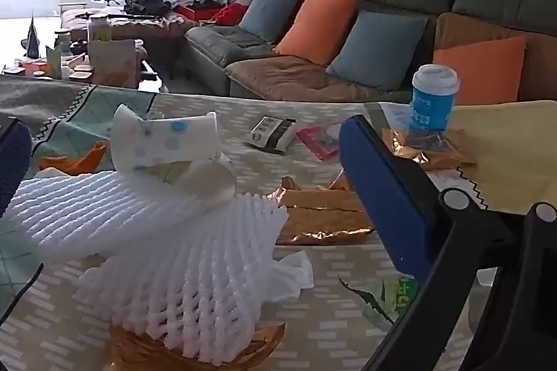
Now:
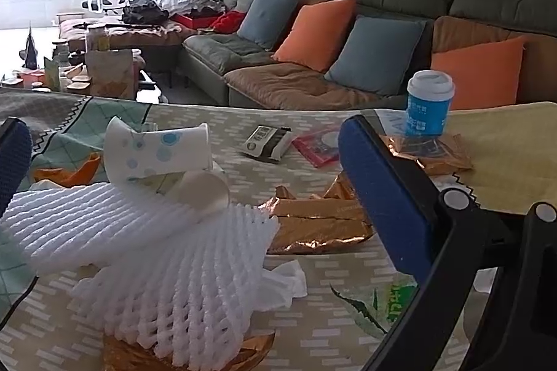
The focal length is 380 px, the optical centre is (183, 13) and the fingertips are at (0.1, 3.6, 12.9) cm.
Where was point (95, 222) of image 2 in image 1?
[103, 211]
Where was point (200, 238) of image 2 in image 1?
[209, 228]
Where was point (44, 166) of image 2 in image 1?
[48, 154]
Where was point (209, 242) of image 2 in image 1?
[219, 233]
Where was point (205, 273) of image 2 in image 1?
[214, 263]
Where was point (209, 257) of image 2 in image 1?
[218, 247]
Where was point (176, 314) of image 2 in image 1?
[186, 304]
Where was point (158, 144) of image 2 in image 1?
[166, 132]
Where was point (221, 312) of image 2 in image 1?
[232, 302]
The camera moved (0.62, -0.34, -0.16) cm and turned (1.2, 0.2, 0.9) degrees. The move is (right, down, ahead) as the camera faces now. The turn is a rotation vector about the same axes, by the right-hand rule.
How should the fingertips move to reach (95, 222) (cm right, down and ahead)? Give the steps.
Match in image 1: (103, 211)
Lens distortion: too large to triangulate
Depth by eye: about 19.2 cm
Right of the camera: about -5.1 cm
Down from the camera: about 12.2 cm
Offset = (right, down, depth) - fingertips = (-5.1, 12.2, 19.2) - (0.1, 3.6, 12.9) = (-5.2, 8.6, 6.3) cm
Between the fingers? no
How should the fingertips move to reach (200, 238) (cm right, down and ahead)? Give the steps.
Match in image 1: (209, 228)
Lens distortion: too large to triangulate
Depth by eye: about 18.6 cm
Right of the camera: about 1.0 cm
Down from the camera: about 12.7 cm
Offset = (right, down, depth) - fingertips = (1.0, 12.7, 18.6) - (0.1, 3.6, 12.9) = (0.9, 9.1, 5.7) cm
Between the fingers? no
